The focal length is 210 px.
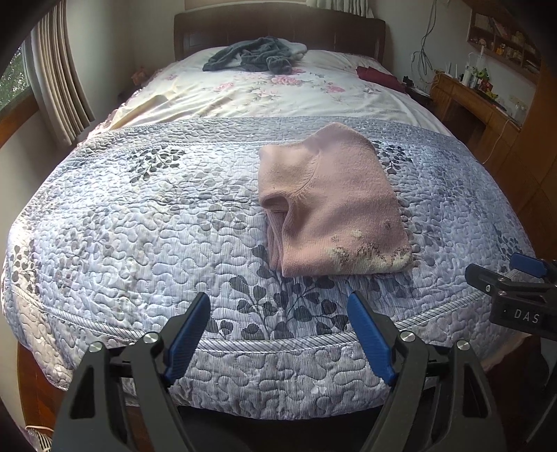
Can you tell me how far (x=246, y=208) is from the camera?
14.66 inches

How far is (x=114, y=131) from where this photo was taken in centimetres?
54.1

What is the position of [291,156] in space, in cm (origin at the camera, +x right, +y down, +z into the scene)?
(2.4, -15.0, 38.0)

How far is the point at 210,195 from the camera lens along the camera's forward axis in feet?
1.271

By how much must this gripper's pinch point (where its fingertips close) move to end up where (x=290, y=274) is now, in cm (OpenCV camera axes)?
(1.6, 1.4, 13.8)

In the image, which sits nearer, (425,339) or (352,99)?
(425,339)

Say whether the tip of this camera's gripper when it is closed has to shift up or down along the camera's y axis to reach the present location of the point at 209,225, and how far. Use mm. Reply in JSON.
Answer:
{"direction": "up", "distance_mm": 53}

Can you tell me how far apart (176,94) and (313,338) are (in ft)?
3.497

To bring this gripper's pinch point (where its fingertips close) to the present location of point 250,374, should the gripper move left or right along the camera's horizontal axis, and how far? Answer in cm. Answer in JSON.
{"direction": "left", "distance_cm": 3.5}

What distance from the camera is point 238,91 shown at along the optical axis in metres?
0.754

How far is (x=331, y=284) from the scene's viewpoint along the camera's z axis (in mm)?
296

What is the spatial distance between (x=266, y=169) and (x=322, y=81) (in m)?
0.887

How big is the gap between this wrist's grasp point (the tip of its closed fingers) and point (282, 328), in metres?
0.158

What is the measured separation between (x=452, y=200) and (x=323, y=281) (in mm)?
404

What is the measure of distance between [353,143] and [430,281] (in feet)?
0.926

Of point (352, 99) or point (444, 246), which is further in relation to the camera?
point (352, 99)

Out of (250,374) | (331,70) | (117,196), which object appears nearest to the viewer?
(250,374)

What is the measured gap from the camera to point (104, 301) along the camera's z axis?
237mm

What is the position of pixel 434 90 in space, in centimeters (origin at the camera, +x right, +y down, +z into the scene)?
(161.8, -152.0, 137.0)

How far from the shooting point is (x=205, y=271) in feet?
0.965

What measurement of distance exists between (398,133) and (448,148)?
9.03 inches

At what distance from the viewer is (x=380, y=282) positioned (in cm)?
30.3

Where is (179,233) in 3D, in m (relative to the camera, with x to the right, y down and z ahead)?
(-0.160, -0.005, 0.323)

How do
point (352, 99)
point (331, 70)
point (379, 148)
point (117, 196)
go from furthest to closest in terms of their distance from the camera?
point (331, 70) → point (352, 99) → point (379, 148) → point (117, 196)

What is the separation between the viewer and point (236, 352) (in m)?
0.239

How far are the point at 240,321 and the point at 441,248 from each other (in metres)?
0.376

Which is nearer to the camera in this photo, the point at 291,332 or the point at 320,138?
the point at 291,332
